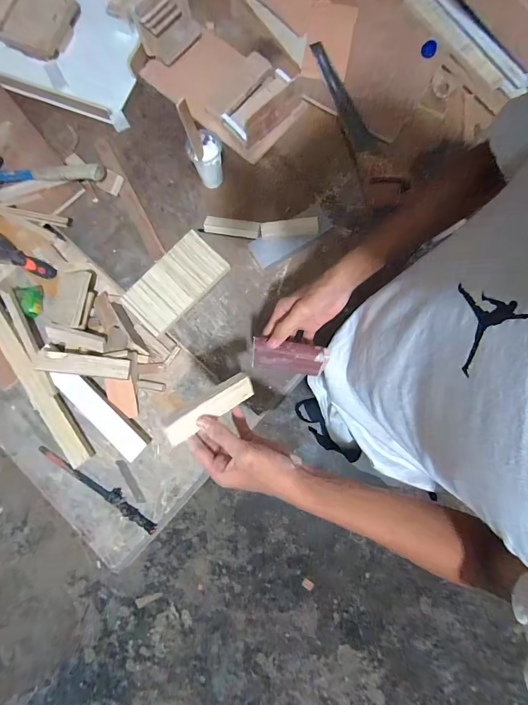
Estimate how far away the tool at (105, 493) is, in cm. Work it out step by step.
Edge pixels: (41, 446), (154, 532)
Physical size parallel to the image plane ~ 29.6 cm
Size in pixels = sqrt((154 - 41)**2 + (532 - 446)**2) = 142 px
Focal length ~ 310 px
Depth = focal length * physical size / size in pixels = 310 * 29.6 / 142 = 64.6 cm
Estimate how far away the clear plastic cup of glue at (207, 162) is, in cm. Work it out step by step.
Edge pixels: (188, 140), (214, 189)
Physical size parallel to the image plane ~ 11.4 cm
Size in pixels = sqrt((214 - 188)**2 + (189 - 140)**2) = 55 px
Depth = focal length * physical size / size in pixels = 310 * 11.4 / 55 = 64.3 cm
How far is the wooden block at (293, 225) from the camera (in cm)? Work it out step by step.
Edge pixels: (260, 227), (318, 226)
Physical size parallel to the image plane ~ 11.7 cm
Size in pixels = sqrt((318 - 260)**2 + (227 - 226)**2) = 58 px
Depth = focal length * physical size / size in pixels = 310 * 11.7 / 58 = 62.5 cm
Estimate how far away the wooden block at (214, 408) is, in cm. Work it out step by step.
Edge pixels: (166, 437), (251, 380)
Physical size parallel to the image plane ~ 12.1 cm
Size in pixels = sqrt((251 - 166)**2 + (437 - 380)**2) = 102 px
Depth = focal length * physical size / size in pixels = 310 * 12.1 / 102 = 36.8 cm
